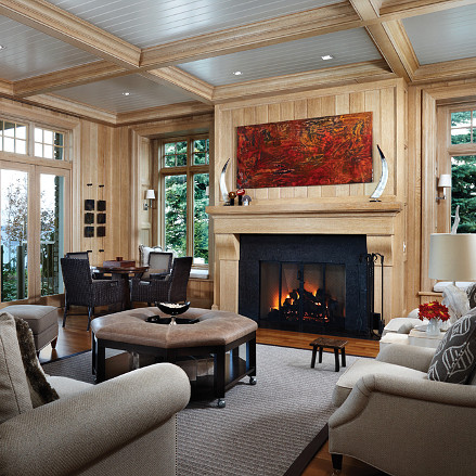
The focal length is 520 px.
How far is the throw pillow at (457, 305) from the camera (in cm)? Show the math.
Edges: (449, 284), (461, 317)
Actual size ≈ 21.7 cm
Size in the image = √((461 - 449)² + (317 - 284)²) = 35 px
Distance = focal length · actual size / size in the image = 520 · 21.7 / 35 = 322.4 cm
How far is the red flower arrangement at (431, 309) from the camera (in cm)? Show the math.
Edges: (417, 310), (448, 311)
Actual size ≈ 18.8 cm
Size in the image = √((448 - 417)² + (311 - 310)²) = 31 px
Distance = focal length · actual size / size in the image = 520 · 18.8 / 31 = 315.4 cm
